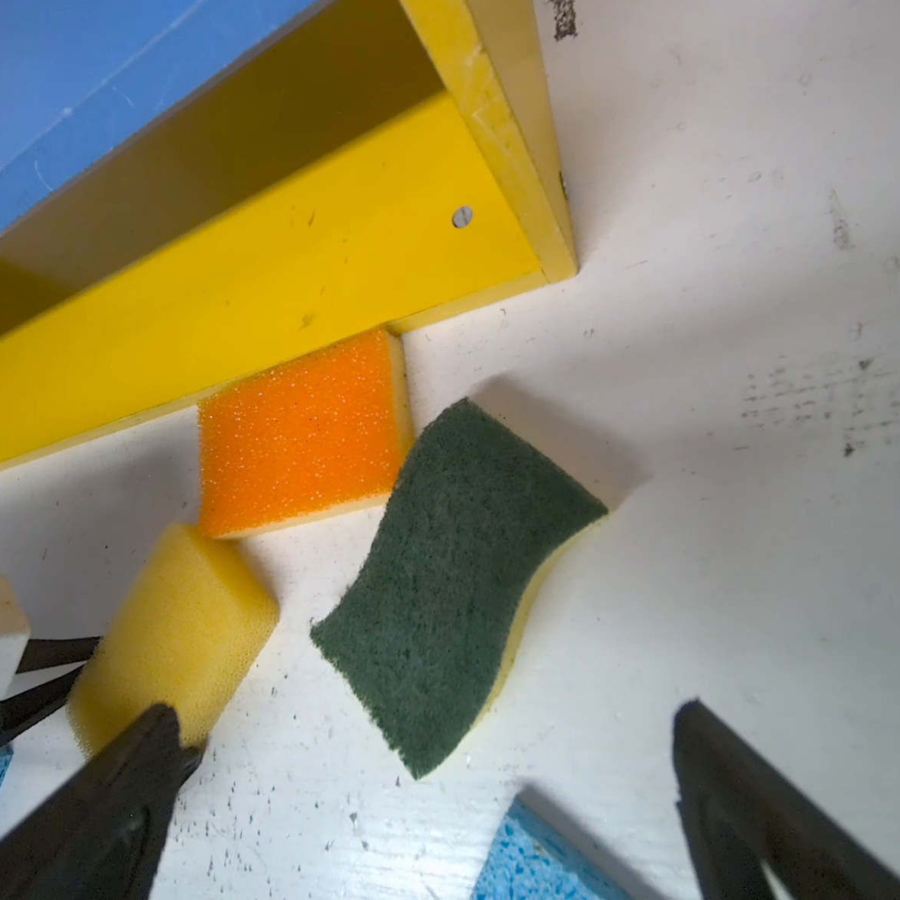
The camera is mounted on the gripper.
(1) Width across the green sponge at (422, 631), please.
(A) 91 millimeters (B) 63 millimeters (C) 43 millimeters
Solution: (B) 63 millimeters
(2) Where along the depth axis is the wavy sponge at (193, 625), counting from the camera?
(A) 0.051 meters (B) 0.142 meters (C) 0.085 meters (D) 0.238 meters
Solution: (D) 0.238 meters
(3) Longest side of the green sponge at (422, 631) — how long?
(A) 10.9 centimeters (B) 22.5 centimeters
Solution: (A) 10.9 centimeters
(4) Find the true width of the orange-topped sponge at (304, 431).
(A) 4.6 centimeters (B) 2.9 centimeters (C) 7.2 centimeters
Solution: (C) 7.2 centimeters
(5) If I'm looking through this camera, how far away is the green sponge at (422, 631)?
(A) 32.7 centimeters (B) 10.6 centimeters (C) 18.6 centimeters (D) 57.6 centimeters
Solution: (C) 18.6 centimeters
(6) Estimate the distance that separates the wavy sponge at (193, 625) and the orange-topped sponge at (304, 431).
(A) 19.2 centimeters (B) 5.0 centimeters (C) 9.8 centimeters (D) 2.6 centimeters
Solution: (C) 9.8 centimeters
